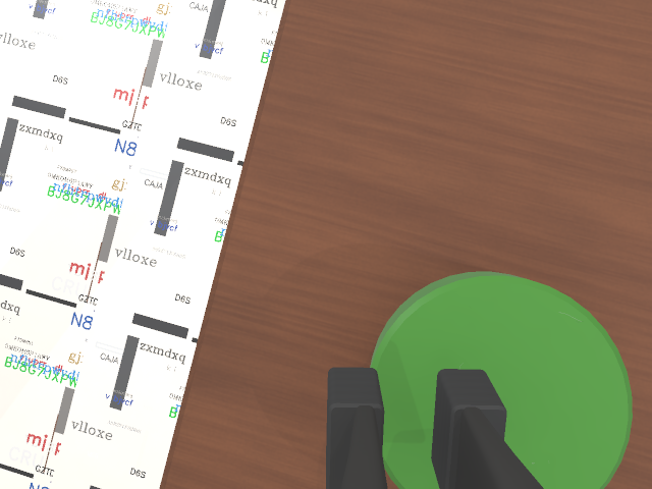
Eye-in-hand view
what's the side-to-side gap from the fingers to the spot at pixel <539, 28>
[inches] right by 1.4 in
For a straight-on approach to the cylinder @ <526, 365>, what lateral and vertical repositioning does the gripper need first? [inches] right by 1.0 in; up by 0.2 in
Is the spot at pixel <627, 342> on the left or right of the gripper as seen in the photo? right
